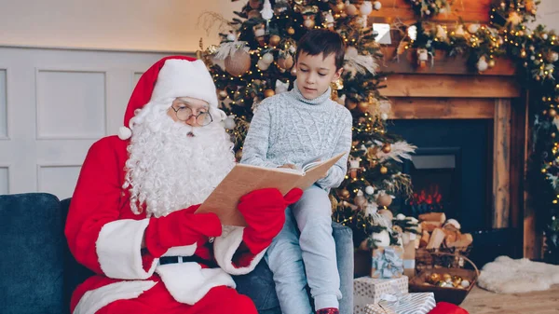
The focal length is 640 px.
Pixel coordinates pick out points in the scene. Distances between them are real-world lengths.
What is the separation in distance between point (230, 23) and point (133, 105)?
170 cm

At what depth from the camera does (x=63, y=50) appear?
3.87 meters

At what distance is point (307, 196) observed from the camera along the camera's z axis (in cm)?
231

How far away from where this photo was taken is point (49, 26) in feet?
12.6

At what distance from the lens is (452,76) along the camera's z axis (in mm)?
4465

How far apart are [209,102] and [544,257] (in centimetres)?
347

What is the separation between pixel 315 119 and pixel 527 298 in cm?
210

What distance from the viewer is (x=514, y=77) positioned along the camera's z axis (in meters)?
4.61

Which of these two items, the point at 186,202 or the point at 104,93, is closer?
the point at 186,202

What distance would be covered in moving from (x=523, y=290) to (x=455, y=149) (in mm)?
1179

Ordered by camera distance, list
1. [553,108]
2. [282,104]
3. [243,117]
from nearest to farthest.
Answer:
[282,104] → [243,117] → [553,108]

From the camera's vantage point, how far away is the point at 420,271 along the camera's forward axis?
3.99m

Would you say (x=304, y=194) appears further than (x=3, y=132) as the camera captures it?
No

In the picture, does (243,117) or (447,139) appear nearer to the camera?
(243,117)

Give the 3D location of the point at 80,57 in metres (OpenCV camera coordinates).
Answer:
(-1.22, -0.61, 3.91)

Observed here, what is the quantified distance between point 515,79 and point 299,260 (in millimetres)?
3022

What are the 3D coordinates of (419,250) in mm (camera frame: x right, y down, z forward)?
(906, 602, 4105)

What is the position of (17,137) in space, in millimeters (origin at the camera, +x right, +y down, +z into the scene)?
(-1566, -117, 3795)

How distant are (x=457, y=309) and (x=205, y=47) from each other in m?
2.46

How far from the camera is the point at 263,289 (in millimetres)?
2188

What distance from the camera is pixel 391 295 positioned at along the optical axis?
262cm

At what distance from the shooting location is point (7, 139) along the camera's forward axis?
377cm

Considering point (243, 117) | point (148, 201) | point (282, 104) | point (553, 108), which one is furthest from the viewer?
point (553, 108)
